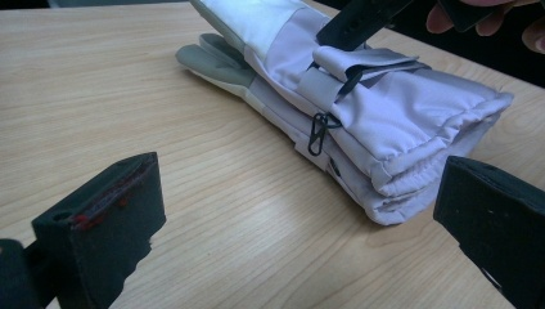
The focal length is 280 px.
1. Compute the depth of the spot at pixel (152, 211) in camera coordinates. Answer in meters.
Roughly 0.079 meters
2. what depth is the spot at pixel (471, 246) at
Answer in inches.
Roughly 3.0 inches
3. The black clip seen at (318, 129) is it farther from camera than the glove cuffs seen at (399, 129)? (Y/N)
Y
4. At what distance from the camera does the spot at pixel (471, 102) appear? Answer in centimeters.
Roughly 15.0 centimeters
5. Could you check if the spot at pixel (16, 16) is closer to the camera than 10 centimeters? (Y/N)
N
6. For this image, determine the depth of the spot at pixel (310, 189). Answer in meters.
Roughly 0.173 meters
